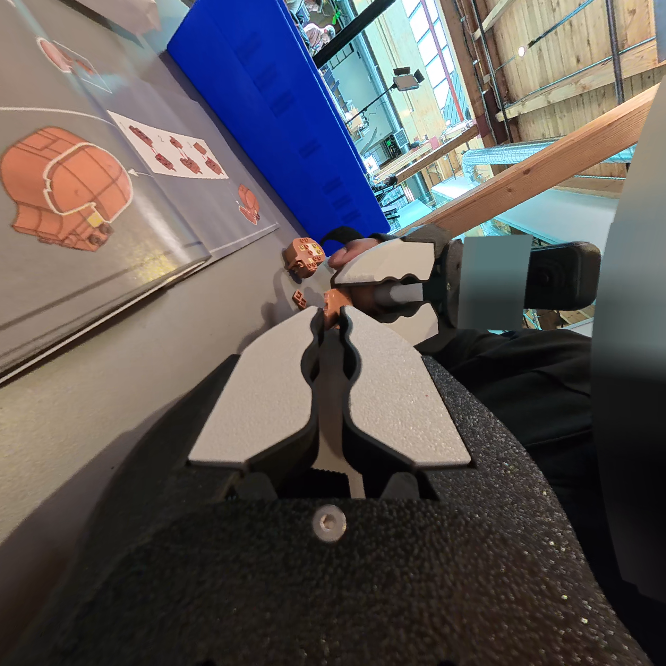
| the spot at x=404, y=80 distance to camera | 323.2 centimeters |
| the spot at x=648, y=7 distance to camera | 236.0 centimeters |
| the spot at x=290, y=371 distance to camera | 8.7 centimeters |
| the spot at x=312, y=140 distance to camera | 30.5 centimeters |
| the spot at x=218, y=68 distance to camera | 25.9 centimeters |
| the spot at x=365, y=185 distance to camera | 33.8 centimeters |
